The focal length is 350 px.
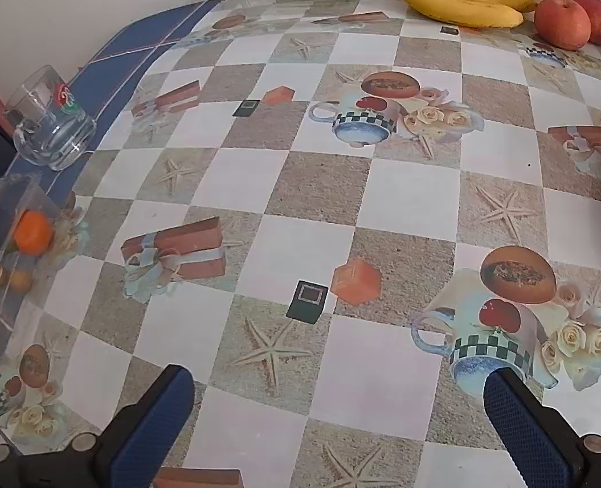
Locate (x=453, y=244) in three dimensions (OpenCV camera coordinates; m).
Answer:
(0.098, -0.001, 0.209)

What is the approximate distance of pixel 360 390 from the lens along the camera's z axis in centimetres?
18.0

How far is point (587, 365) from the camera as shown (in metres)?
0.15

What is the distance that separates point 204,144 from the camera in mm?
305

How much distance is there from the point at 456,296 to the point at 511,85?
225mm

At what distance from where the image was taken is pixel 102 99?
420 mm

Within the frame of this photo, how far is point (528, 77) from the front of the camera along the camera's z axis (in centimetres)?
26.6

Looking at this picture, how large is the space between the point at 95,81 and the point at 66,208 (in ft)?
0.96

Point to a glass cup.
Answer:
(48, 126)

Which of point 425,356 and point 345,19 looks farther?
point 345,19

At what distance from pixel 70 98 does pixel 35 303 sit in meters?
0.24

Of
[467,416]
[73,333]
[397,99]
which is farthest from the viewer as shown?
[397,99]

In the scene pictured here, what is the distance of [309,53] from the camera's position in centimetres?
33.9

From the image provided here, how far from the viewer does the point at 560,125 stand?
0.23 metres

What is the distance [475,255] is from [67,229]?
1.206 ft

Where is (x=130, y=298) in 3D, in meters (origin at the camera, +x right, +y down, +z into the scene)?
(-0.131, 0.039, 0.245)

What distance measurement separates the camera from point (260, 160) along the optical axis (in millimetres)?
279

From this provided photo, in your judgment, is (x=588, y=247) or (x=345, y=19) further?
(x=345, y=19)
